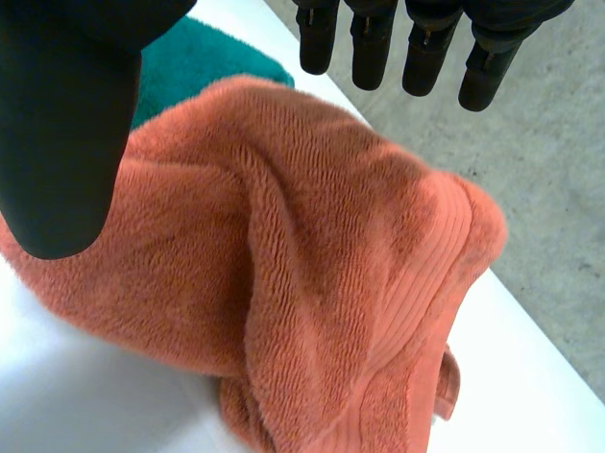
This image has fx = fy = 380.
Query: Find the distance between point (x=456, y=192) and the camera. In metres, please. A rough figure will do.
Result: 0.21 metres.
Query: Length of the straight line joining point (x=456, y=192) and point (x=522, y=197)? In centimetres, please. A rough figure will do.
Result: 44 centimetres.
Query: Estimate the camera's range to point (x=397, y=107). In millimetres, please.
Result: 648 millimetres.
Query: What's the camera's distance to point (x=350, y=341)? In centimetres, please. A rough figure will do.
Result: 18 centimetres.
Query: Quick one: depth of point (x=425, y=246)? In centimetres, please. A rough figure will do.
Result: 20 centimetres.
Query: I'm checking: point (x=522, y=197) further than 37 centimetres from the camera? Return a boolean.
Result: True
